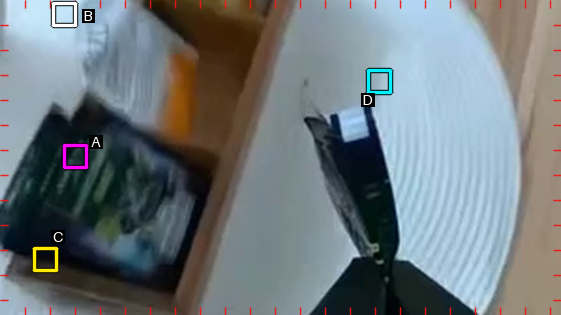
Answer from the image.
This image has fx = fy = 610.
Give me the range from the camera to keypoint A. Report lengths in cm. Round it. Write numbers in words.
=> twenty-seven centimetres
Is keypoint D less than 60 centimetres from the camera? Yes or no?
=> yes
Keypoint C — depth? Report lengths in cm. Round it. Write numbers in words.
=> twenty-five centimetres
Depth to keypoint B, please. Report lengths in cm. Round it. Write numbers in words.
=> thirty-eight centimetres
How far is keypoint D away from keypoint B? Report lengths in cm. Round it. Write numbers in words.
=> nineteen centimetres
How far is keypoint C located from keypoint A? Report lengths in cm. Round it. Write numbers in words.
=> five centimetres
